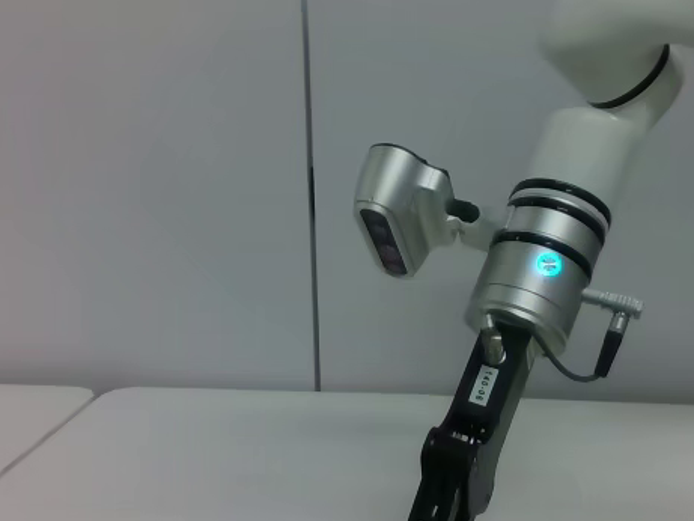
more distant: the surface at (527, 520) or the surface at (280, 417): The surface at (280, 417).
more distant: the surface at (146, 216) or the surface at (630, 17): The surface at (146, 216).
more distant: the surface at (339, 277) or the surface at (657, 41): The surface at (339, 277).
